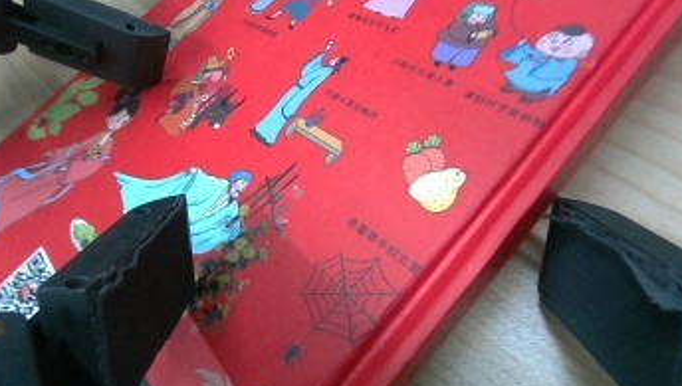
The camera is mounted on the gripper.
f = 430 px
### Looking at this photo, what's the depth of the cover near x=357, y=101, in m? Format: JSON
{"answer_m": 0.103}

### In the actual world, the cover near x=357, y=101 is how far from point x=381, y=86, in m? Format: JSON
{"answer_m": 0.007}

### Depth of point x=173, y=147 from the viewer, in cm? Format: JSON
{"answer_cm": 12.7}

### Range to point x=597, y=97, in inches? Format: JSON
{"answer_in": 3.4}

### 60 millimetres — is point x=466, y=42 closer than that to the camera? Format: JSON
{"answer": false}

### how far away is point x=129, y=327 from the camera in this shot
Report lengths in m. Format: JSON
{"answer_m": 0.065}

